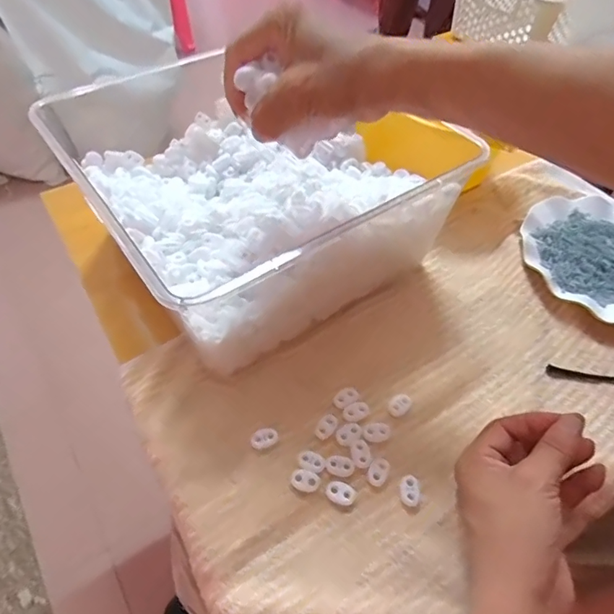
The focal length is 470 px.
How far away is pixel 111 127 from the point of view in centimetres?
139.5

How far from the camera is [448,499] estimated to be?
0.35 meters

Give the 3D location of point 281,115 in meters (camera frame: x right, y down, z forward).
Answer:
(-0.017, -0.127, 0.312)

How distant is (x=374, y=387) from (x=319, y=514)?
0.12 m

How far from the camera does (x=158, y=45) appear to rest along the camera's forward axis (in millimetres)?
1304

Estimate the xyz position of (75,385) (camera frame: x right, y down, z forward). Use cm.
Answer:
(-44.5, 15.1, 90.5)

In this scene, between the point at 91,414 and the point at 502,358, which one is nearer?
the point at 502,358

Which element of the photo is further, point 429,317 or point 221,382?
point 429,317

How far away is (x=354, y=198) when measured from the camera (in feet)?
1.37

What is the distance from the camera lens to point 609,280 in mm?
490

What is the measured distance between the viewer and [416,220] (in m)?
0.40

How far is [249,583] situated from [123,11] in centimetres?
139.4

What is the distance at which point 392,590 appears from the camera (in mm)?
317

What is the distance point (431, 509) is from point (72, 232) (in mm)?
443

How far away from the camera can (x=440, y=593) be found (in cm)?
31.6

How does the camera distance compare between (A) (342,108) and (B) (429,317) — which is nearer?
(A) (342,108)

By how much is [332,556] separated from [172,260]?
263 millimetres

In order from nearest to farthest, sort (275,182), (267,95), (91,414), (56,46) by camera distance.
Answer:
(267,95) < (275,182) < (91,414) < (56,46)

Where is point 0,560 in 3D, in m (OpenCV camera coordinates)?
(-0.501, 0.414, 0.769)

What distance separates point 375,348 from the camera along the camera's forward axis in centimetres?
44.1

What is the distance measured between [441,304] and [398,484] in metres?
0.19

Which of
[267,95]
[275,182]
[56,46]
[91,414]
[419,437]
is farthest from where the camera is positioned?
[56,46]

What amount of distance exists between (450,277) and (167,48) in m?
1.22
